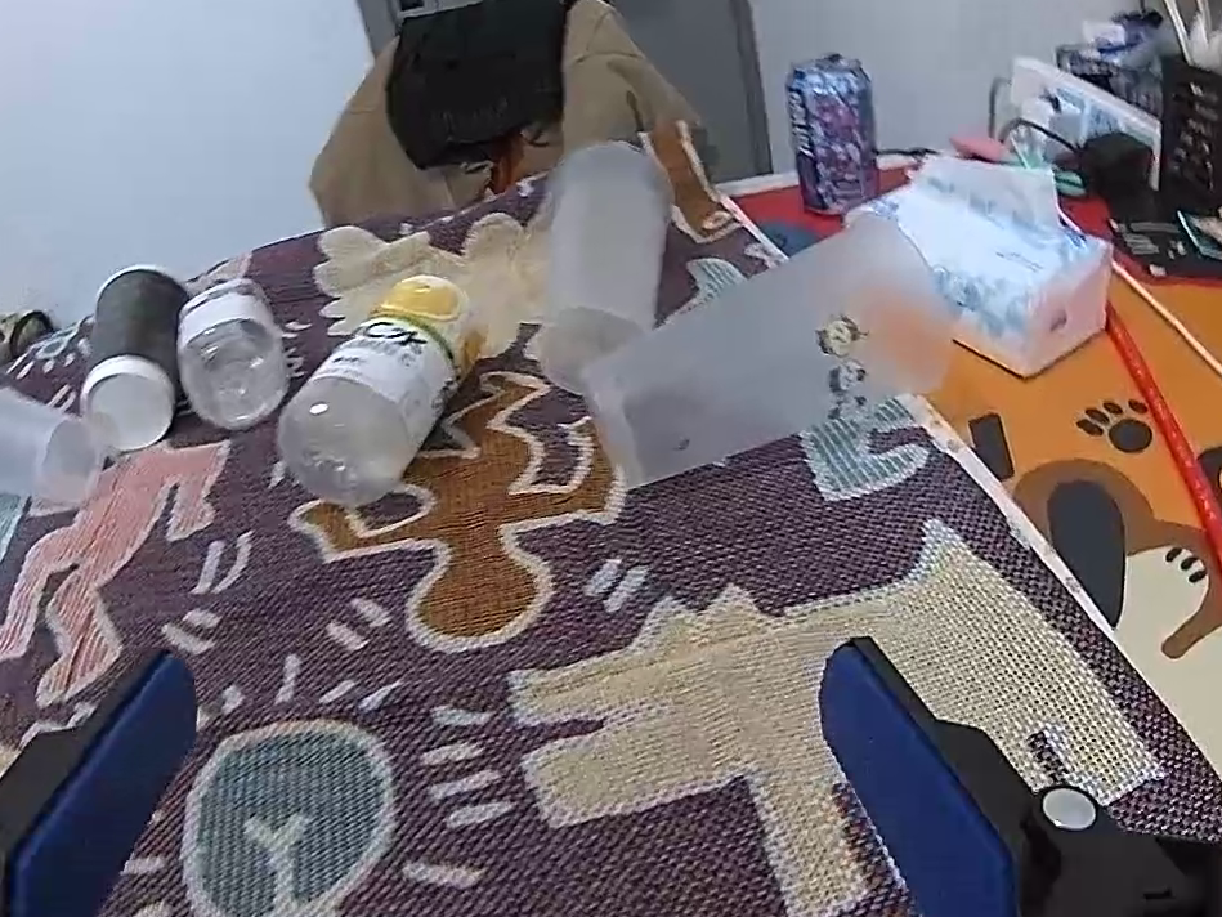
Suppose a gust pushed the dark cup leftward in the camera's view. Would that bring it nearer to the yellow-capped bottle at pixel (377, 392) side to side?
no

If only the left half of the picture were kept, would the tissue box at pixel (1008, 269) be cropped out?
yes

